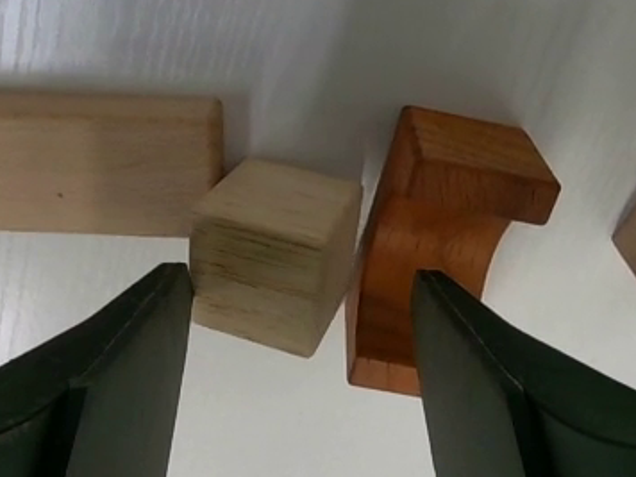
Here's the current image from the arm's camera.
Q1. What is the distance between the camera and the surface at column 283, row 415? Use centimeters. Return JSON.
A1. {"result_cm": 20.9}

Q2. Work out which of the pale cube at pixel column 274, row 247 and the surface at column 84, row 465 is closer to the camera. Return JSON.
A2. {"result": "surface at column 84, row 465"}

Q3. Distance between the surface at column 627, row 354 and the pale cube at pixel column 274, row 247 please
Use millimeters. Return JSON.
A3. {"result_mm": 112}

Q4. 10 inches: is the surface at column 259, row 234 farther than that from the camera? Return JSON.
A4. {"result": false}

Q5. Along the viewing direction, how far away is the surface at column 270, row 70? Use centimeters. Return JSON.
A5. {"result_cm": 15.5}

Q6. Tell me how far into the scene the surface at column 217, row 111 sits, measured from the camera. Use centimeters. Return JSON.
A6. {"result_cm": 15.4}

